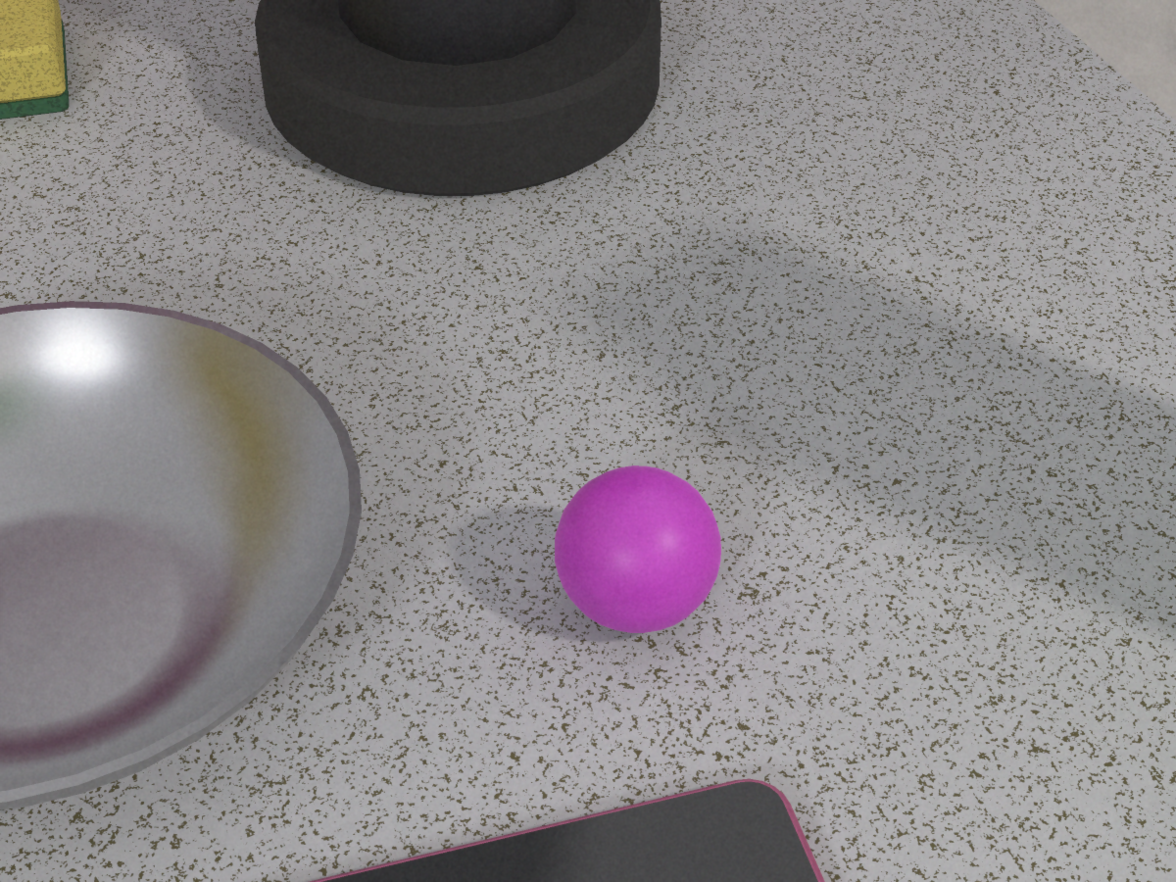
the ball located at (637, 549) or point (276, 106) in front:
the ball located at (637, 549)
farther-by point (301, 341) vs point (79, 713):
11.0 cm
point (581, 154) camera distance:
62.3 cm
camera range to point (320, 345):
56.5 cm
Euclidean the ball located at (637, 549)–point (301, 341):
16.2 cm
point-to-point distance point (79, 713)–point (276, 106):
25.6 cm
